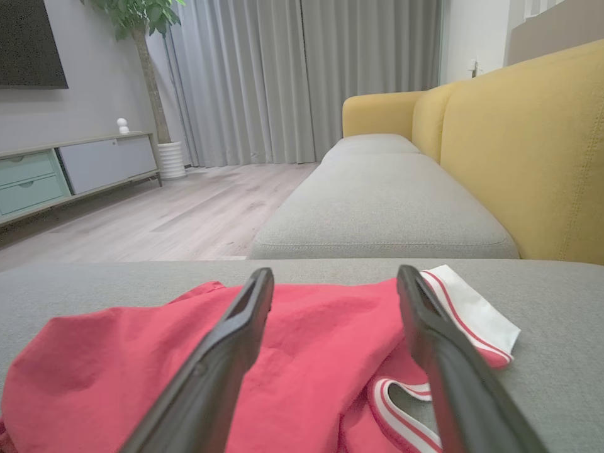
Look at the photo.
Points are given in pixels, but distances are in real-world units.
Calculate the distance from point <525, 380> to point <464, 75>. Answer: 2.60 m.
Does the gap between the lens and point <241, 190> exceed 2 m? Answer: Yes.
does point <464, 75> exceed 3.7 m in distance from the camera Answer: No.
